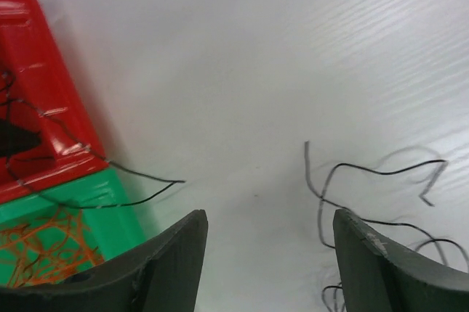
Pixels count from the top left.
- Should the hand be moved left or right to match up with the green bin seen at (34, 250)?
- For the green bin seen at (34, 250), it's left.
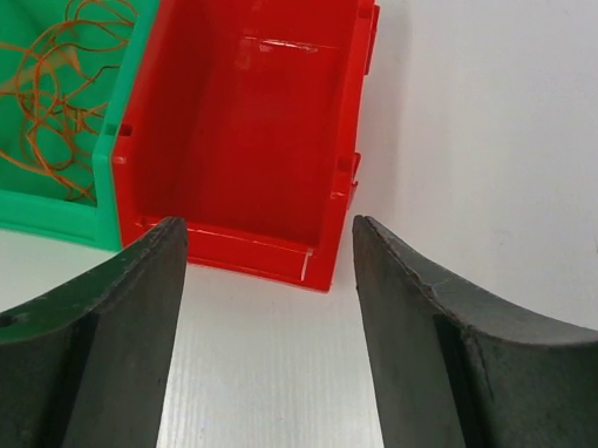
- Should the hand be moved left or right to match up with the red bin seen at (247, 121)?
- For the red bin seen at (247, 121), it's left.
